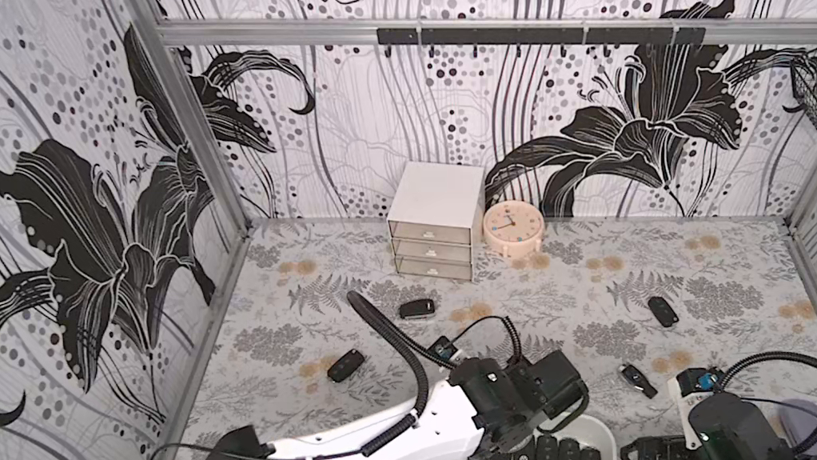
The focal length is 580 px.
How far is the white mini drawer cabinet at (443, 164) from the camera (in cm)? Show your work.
Actual size ~ 15.2 cm
Edge pixels: (404, 161), (482, 167)
Apparent size = sqrt((482 - 404)**2 + (167 - 161)**2) = 78 px
Depth = focal length * actual size / apparent size = 580 * 15.2 / 78 = 113.0 cm
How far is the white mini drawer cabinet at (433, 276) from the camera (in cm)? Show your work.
Actual size ~ 15.9 cm
Edge pixels: (394, 270), (472, 283)
Apparent size = sqrt((472 - 394)**2 + (283 - 270)**2) = 79 px
Depth = focal length * actual size / apparent size = 580 * 15.9 / 79 = 116.7 cm
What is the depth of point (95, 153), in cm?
81.9
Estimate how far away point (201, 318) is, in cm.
113.0
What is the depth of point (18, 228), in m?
0.682
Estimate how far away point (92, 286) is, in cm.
81.6
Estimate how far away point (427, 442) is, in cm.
50.2
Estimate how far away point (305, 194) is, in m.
1.213
